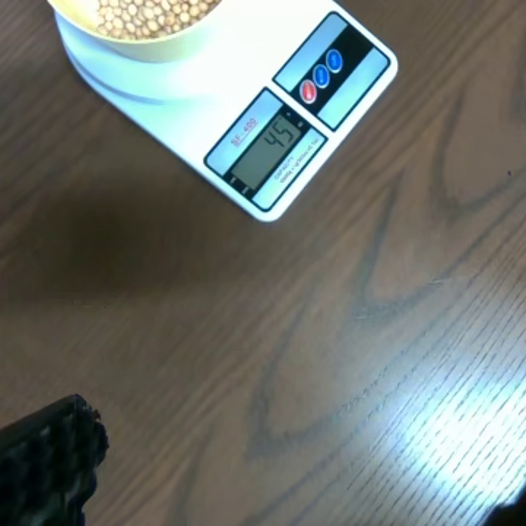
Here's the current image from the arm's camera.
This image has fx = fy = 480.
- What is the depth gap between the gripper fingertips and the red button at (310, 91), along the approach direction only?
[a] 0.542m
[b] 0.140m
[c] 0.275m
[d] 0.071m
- [c]
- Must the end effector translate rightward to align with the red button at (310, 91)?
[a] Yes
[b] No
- [b]
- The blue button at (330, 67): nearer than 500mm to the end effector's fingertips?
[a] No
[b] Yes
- [b]
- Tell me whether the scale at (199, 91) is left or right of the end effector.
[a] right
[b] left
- [b]
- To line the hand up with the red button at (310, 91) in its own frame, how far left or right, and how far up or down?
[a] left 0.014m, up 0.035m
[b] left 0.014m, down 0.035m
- [a]
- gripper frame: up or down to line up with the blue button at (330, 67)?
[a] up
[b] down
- [a]
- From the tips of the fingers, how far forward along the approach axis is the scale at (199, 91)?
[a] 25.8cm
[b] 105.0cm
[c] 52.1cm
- [a]
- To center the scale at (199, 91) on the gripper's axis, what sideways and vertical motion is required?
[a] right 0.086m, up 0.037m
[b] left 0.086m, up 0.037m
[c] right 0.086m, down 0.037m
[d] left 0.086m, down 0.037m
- [b]
